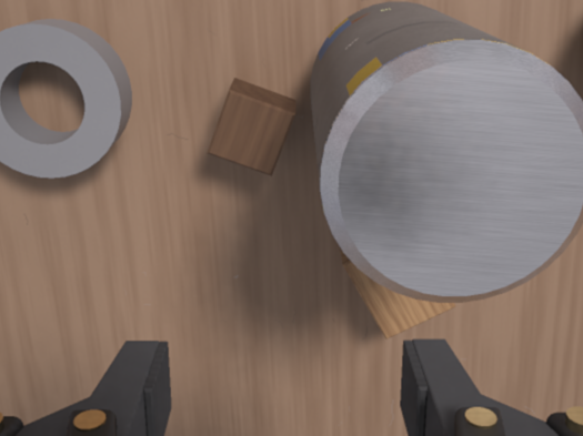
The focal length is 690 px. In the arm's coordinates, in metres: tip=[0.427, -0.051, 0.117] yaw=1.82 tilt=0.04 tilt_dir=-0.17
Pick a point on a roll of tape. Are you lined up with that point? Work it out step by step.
Roll of tape: at (8, 112)
Going straight down, the gripper lands at: (290, 143)
Gap right in the image: about -0.108 m
Gap up in the image: about 0.016 m
Image right, in the arm's axes = (cos(yaw), sin(yaw)) = (cos(1.82), sin(1.82)) = (-0.247, 0.969)
Image up, in the arm's axes = (-sin(yaw), cos(yaw)) = (-0.969, -0.247)
Move = gap right * image right + gap up * image up = -0.108 * (-0.247, 0.969) + 0.016 * (-0.969, -0.247) = (0.011, -0.109) m
Target = tip + move = (0.427, -0.051) + (0.011, -0.109) = (0.438, -0.160) m
Distance to move = sqrt(0.011^2 + (-0.109)^2) = 0.110 m
Lined up (within 0.02 m)? 0.110 >= 0.02, so no
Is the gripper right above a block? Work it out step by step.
Block: at (252, 127)
Going straight down, the gripper lands at: (290, 143)
Gap right in the image: about -0.013 m
Gap up in the image: about 0.014 m
Image right, in the arm's axes = (cos(yaw), sin(yaw)) = (cos(1.82), sin(1.82)) = (-0.247, 0.969)
Image up, in the arm's axes = (-sin(yaw), cos(yaw)) = (-0.969, -0.247)
Move = gap right * image right + gap up * image up = -0.013 * (-0.247, 0.969) + 0.014 * (-0.969, -0.247) = (-0.010, -0.016) m
Target = tip + move = (0.427, -0.051) + (-0.010, -0.016) = (0.417, -0.067) m
Distance to move = sqrt((-0.010)^2 + (-0.016)^2) = 0.019 m
Lined up (within 0.02 m)? 0.019 < 0.02, so yes
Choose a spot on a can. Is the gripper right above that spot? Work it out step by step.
Can: at (446, 154)
Going straight down, the gripper lands at: (290, 143)
Gap right in the image: about 0.037 m
Gap up in the image: about 0.031 m
Image right, in the arm's axes = (cos(yaw), sin(yaw)) = (cos(1.82), sin(1.82)) = (-0.247, 0.969)
Image up, in the arm's axes = (-sin(yaw), cos(yaw)) = (-0.969, -0.247)
Move = gap right * image right + gap up * image up = 0.037 * (-0.247, 0.969) + 0.031 * (-0.969, -0.247) = (-0.039, 0.028) m
Target = tip + move = (0.427, -0.051) + (-0.039, 0.028) = (0.388, -0.023) m
Distance to move = sqrt((-0.039)^2 + 0.028^2) = 0.048 m
Lined up (within 0.02 m)? 0.048 >= 0.02, so no
